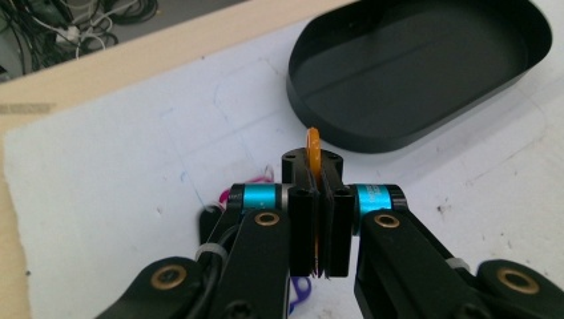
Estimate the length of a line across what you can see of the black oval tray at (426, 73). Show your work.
Actual size: about 25.0 cm
Edge pixels: (287, 76), (518, 76)
Size in the image = 518 - 287 = 231 px
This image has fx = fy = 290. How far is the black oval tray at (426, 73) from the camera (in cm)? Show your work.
Depth = focal length * actual size / size in the image = 290 * 25.0 / 231 = 31.4 cm
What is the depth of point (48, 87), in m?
0.302
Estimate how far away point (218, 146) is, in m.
0.259
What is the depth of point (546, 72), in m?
0.313
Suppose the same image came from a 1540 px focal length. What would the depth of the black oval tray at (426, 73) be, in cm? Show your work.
Depth = focal length * actual size / size in the image = 1540 * 25.0 / 231 = 166.7 cm
